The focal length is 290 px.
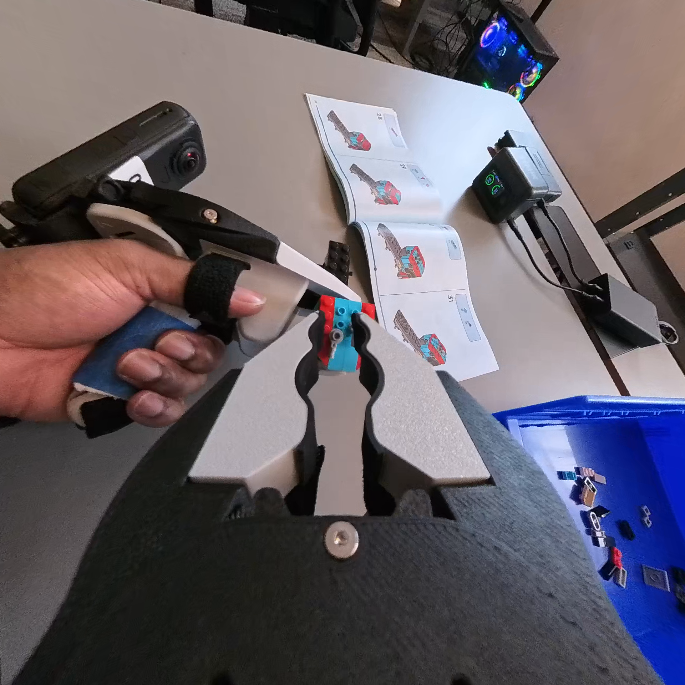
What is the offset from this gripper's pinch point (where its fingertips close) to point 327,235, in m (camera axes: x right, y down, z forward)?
(-0.014, -0.096, 0.144)

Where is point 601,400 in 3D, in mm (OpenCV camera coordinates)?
(174, 39, 193)

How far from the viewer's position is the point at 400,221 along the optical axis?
1.079 ft

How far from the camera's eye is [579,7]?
1.962 m

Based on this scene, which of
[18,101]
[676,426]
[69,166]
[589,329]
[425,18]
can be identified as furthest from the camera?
[425,18]

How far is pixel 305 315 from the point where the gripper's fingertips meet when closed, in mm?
77

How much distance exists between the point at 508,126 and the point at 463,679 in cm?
70.7

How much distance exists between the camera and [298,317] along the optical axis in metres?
0.262

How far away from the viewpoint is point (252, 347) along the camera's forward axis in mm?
175

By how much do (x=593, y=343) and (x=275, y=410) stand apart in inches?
18.89

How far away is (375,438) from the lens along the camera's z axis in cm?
7.3

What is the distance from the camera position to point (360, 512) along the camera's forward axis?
0.218m

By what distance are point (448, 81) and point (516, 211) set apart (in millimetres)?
302

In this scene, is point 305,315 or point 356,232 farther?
point 356,232

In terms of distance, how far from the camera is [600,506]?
0.292m

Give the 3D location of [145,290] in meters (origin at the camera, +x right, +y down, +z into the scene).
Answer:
(-0.093, -0.025, 0.135)

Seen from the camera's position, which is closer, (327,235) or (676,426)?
(327,235)

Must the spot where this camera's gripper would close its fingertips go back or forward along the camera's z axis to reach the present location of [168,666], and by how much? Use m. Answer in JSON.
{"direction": "back", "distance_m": 0.115}

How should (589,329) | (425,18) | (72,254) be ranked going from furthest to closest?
(425,18) → (589,329) → (72,254)

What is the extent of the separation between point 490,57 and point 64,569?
2.896 meters

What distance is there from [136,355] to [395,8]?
3444 mm

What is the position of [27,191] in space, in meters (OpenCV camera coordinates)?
(-0.160, -0.077, 0.146)

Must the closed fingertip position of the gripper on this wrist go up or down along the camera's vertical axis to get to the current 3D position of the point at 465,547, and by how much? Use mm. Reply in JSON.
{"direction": "down", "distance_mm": 51}

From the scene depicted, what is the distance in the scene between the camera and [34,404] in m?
0.129

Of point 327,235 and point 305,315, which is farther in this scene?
point 327,235

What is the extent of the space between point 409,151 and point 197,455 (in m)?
0.445

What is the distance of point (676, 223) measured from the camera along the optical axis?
152.6 centimetres
